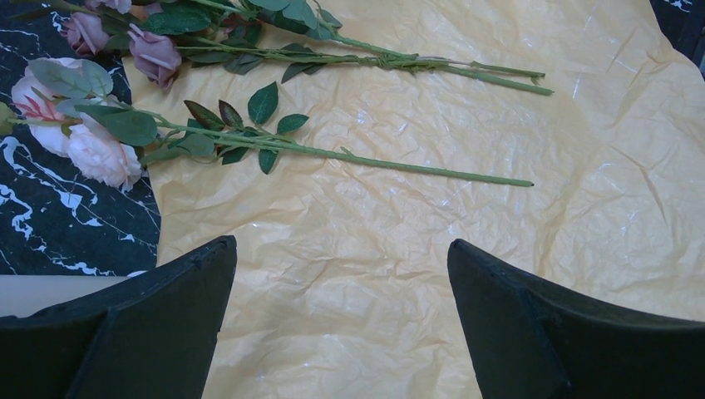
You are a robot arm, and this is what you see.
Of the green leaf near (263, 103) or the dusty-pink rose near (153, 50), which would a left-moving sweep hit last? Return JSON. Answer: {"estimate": "the dusty-pink rose"}
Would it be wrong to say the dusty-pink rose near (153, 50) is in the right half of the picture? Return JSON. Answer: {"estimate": "yes"}
